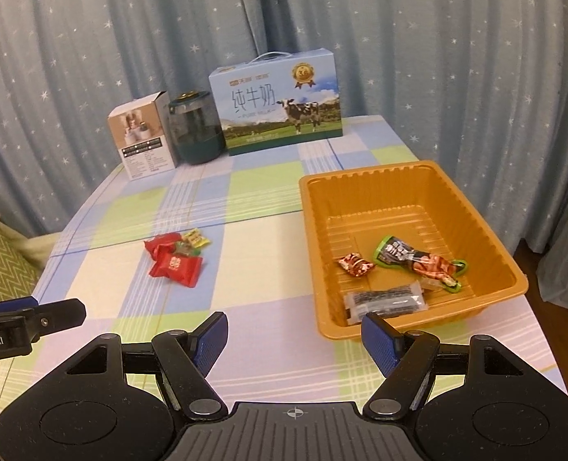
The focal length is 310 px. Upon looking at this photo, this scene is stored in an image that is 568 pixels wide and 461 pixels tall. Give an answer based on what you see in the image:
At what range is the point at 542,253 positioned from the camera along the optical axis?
3.761 ft

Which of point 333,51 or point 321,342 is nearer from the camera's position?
point 321,342

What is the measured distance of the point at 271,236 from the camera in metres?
0.462

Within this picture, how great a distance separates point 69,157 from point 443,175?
44.47 inches

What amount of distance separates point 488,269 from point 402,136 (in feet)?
2.379

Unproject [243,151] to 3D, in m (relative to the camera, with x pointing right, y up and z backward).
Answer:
(-0.095, 0.187, -0.706)

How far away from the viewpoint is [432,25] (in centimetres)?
65.6

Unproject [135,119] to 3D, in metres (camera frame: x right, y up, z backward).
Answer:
(-0.353, 0.266, -0.636)

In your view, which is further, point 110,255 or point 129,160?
point 129,160

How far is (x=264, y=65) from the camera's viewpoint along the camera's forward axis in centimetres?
59.1

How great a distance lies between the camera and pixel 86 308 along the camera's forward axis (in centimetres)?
40.3

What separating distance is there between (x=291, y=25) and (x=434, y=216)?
0.620 m

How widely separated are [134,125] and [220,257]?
0.444 meters

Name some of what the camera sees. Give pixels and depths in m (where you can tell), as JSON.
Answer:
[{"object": "dark jar", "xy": [195, 133], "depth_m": 0.678}, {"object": "milk carton", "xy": [275, 108], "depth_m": 0.652}, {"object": "white box", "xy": [144, 141], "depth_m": 0.673}, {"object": "clear dark pack", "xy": [386, 301]}, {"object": "green-ended sausage pack", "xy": [419, 262], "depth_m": 0.337}, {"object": "small red candy", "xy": [355, 264], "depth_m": 0.363}]

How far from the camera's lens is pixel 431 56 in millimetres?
720

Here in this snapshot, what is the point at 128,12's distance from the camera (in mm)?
624

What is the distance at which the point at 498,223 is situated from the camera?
42.77 inches

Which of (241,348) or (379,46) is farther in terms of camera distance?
(379,46)
